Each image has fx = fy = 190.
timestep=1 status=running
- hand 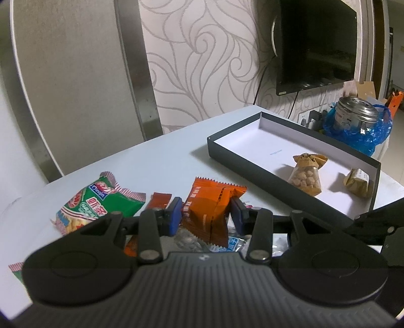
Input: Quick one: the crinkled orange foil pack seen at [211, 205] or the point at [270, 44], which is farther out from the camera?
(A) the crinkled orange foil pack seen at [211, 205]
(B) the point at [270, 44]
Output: (B)
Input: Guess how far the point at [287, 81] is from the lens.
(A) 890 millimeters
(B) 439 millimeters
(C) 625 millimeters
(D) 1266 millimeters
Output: (C)
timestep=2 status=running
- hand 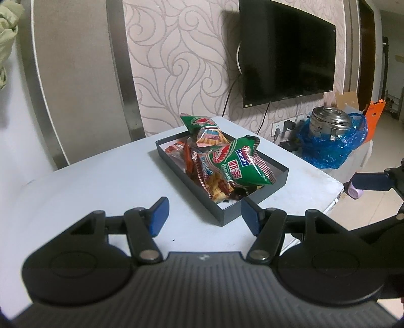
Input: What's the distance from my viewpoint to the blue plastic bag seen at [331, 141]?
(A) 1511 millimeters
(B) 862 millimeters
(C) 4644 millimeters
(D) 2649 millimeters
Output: (B)
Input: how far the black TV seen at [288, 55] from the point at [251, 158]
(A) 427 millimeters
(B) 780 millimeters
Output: (B)
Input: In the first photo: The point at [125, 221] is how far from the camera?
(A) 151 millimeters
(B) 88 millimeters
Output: (B)
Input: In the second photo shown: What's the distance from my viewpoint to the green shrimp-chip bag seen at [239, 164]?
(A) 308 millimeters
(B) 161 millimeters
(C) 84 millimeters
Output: (A)
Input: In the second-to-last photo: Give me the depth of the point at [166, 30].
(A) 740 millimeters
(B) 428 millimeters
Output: (B)
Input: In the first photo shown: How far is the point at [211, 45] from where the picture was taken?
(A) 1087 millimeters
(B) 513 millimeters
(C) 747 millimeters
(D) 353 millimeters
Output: (B)
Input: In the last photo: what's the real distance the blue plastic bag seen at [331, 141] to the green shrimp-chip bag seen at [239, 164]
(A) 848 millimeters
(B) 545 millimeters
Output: (A)
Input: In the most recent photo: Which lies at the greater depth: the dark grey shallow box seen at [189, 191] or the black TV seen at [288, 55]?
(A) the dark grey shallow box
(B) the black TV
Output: (B)
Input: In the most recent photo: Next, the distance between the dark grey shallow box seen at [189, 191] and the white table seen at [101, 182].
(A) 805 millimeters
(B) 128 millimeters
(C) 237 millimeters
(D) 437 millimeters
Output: (C)
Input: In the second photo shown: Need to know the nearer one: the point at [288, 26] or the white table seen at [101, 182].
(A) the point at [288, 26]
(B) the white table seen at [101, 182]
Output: (B)
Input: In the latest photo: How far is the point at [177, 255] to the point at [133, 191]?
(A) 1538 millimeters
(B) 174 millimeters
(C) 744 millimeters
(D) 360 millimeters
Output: (D)
